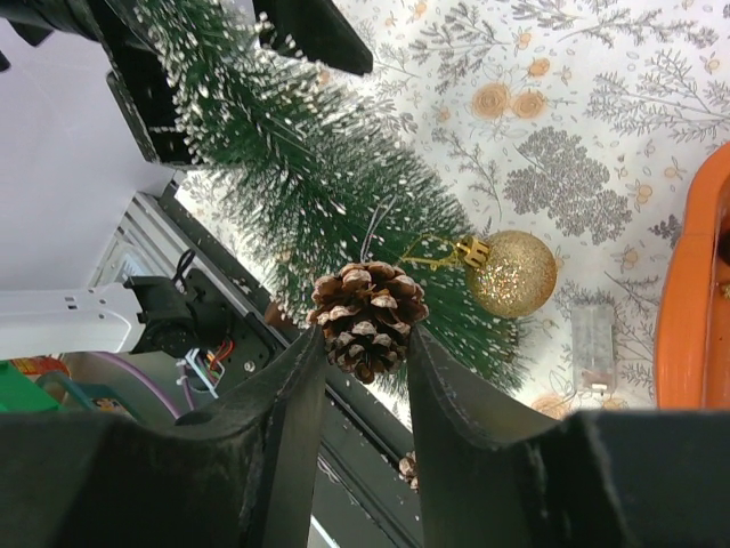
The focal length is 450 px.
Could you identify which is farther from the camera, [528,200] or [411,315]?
[528,200]

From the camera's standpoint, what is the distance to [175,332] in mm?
511

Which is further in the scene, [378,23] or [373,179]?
[378,23]

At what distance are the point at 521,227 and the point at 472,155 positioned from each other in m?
0.096

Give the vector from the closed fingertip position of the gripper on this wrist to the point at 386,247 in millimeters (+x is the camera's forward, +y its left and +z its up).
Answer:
(26, -8, 32)

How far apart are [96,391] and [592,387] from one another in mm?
696

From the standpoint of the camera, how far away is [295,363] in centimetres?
10.5

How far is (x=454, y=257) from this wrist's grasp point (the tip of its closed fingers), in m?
0.058

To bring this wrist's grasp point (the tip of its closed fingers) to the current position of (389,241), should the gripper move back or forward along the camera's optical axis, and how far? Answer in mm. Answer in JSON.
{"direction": "forward", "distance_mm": 26}

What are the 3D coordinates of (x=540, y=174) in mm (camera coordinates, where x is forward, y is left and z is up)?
(440, -169, 104)

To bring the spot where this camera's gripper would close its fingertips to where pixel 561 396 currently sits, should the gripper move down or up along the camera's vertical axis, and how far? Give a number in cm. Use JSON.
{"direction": "down", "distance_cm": 9.0}

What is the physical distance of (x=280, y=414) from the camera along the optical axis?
0.076 meters

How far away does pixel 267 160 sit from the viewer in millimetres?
156

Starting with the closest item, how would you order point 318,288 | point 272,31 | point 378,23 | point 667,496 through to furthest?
point 667,496, point 318,288, point 272,31, point 378,23

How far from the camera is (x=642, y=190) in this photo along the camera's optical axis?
396 millimetres

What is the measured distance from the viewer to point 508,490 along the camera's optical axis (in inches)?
1.99

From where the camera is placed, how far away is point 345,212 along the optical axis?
0.165 m

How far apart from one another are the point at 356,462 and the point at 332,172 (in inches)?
16.71

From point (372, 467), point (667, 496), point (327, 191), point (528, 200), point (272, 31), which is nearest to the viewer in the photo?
point (667, 496)

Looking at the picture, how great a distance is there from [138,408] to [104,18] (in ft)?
2.116

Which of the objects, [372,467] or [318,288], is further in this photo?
[372,467]

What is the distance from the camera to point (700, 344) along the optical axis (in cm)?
27.7

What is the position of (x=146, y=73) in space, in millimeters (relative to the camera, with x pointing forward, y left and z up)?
(193, 97, 89)

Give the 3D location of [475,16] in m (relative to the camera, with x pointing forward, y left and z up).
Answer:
(0.490, -0.117, 0.290)

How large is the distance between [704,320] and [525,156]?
9.16 inches

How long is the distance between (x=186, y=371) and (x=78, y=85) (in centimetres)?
42.6

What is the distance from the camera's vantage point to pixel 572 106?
16.99 inches
